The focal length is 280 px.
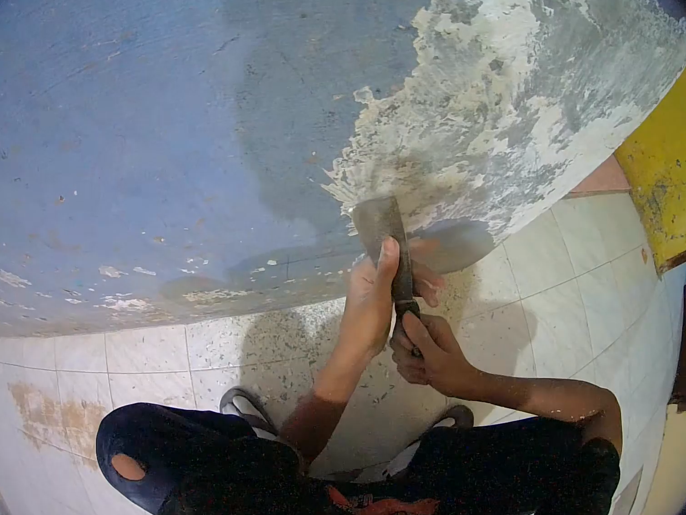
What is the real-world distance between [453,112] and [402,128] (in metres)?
0.04

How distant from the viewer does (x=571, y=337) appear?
659 millimetres

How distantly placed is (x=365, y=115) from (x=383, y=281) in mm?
150

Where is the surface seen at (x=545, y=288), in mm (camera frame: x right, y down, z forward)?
(648, 97, 718)

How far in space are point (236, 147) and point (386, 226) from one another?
15.2 cm

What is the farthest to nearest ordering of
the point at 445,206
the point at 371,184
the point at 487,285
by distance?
the point at 487,285, the point at 445,206, the point at 371,184

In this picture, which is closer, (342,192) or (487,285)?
(342,192)

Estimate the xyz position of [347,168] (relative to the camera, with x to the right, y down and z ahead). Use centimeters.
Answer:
(0.4, -6.8, 20.8)

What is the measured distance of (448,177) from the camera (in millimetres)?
245

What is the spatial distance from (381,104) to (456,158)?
3.96 inches

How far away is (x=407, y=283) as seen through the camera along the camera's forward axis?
271 millimetres

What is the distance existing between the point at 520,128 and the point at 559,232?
35.09 inches

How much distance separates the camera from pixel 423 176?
0.24 meters

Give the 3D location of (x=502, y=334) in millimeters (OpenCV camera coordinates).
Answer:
(438, 209, 658)

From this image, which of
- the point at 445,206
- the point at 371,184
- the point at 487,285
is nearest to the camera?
the point at 371,184

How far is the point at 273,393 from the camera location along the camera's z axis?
0.58 m

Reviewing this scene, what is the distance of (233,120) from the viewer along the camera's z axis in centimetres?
13.7

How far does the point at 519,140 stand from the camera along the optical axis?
197mm

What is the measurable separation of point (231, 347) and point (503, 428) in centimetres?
72.8

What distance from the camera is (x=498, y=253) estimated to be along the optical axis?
0.74 meters

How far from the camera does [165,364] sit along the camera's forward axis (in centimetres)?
58.1

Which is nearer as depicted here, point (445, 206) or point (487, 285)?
point (445, 206)
